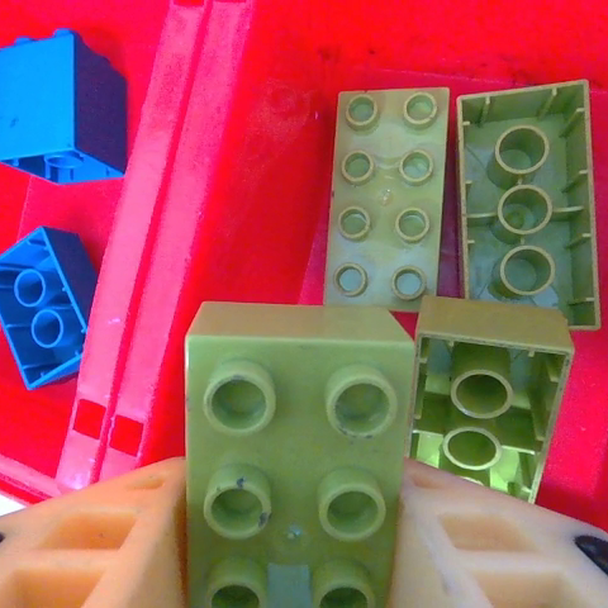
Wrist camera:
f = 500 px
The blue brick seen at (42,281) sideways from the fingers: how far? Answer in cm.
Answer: Close to 8.6 centimetres left.
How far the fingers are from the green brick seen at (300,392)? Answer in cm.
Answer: Something like 3.3 centimetres.
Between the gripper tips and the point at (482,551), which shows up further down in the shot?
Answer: In the shot, the point at (482,551) appears further down.
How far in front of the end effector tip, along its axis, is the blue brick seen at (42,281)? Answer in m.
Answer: Close to 0.089 metres.
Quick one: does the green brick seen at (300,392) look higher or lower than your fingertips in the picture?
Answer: The green brick seen at (300,392) is higher in the picture.
